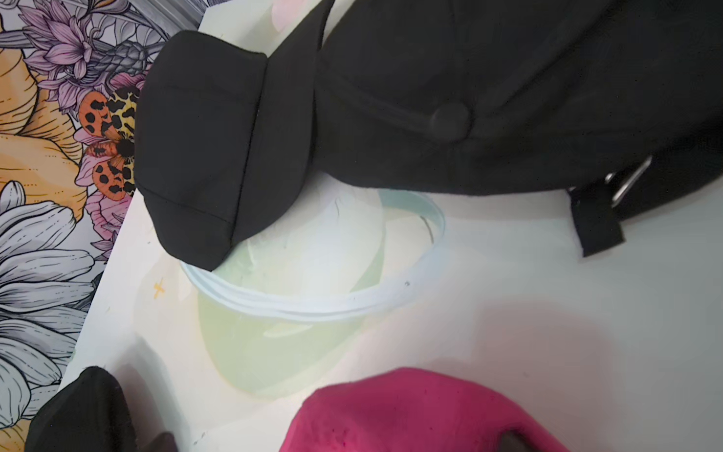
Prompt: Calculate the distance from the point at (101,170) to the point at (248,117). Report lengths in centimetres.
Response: 32.0 cm

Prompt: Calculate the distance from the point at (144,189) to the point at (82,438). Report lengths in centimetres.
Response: 19.4 cm

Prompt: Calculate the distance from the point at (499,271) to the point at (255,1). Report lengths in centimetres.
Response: 39.4 cm

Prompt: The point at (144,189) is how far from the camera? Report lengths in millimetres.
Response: 254 mm

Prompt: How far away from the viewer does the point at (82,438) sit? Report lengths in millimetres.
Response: 235 mm

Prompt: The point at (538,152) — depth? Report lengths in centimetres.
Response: 13.4 cm

